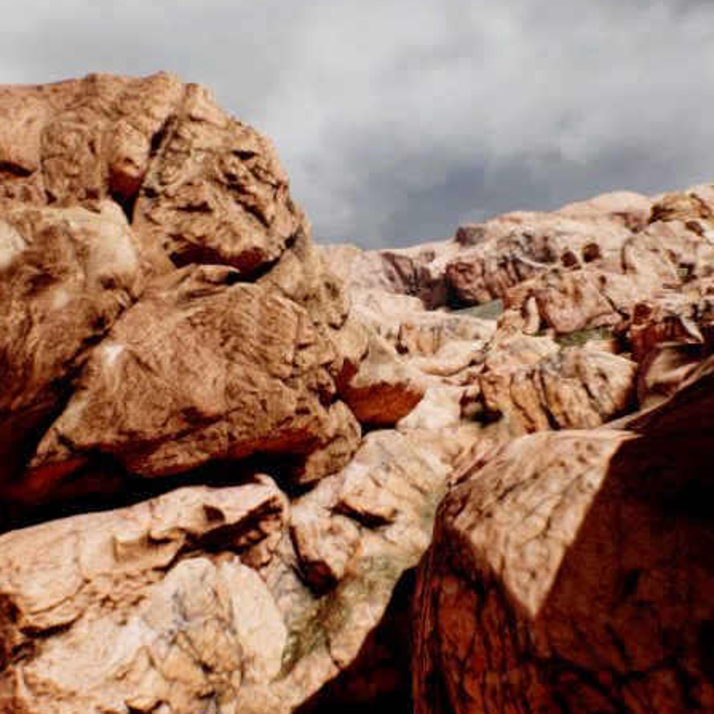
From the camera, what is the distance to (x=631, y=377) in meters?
38.0

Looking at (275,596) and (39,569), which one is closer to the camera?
(39,569)

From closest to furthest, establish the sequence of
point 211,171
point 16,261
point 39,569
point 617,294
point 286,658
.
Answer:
point 16,261 → point 39,569 → point 286,658 → point 211,171 → point 617,294

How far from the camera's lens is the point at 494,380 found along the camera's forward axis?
43.0 m

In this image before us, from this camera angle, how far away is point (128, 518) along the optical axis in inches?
957

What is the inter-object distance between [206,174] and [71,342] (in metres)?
12.9

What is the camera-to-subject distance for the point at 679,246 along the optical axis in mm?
52780

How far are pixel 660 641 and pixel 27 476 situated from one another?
960 inches

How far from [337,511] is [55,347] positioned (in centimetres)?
1768

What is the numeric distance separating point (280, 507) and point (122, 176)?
19563mm

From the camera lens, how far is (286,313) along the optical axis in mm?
27693

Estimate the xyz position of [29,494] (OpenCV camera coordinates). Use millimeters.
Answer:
(-14515, 5993, 24660)

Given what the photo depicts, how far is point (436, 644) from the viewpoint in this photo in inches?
504

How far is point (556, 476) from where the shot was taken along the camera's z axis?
11.5 m

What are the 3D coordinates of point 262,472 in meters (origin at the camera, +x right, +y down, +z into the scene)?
(-5.93, 7.25, 34.26)

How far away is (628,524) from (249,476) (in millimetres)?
23799

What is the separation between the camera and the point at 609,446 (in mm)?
11283

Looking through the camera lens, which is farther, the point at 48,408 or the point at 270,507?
the point at 270,507

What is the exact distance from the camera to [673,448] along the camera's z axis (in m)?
11.0

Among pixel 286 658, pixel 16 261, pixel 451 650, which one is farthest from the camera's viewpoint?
pixel 286 658

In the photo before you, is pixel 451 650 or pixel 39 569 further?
pixel 39 569

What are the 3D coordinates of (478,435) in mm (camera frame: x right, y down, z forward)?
(9962, 6218, 41549)

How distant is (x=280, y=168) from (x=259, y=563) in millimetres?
23065
